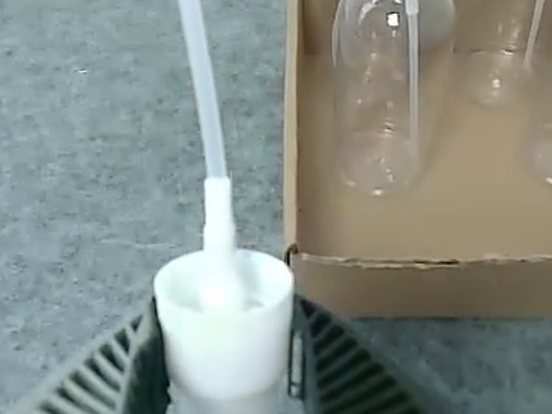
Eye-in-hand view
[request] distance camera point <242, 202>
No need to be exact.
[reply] Roughly 32 centimetres.
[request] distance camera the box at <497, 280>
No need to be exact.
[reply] Roughly 25 centimetres.
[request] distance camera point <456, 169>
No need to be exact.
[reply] Roughly 34 centimetres.
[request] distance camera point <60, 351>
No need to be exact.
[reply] Roughly 28 centimetres.
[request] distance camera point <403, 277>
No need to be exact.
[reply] Roughly 25 centimetres.
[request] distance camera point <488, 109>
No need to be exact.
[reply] Roughly 37 centimetres.
